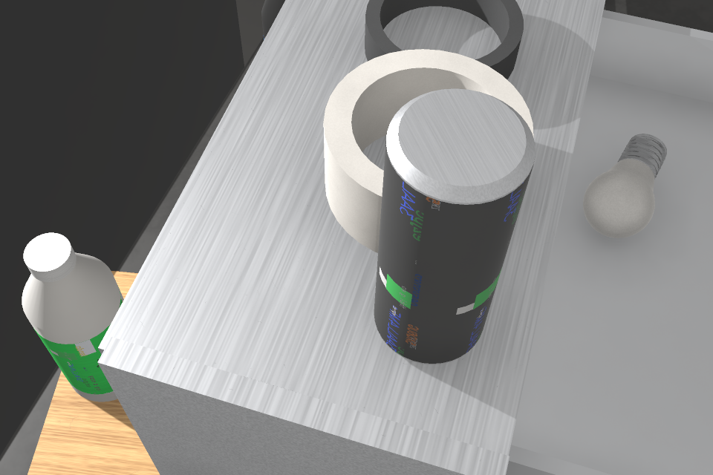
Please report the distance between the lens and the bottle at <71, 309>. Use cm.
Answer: 55.5 centimetres
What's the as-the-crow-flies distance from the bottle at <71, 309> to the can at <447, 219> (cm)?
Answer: 35.1 centimetres
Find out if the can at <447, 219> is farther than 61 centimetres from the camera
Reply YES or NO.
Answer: NO
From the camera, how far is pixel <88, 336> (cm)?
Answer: 57.4 centimetres
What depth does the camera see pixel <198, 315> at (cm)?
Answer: 40.2 centimetres
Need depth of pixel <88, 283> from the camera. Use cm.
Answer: 55.9 centimetres
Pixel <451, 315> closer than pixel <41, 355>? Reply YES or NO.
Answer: YES
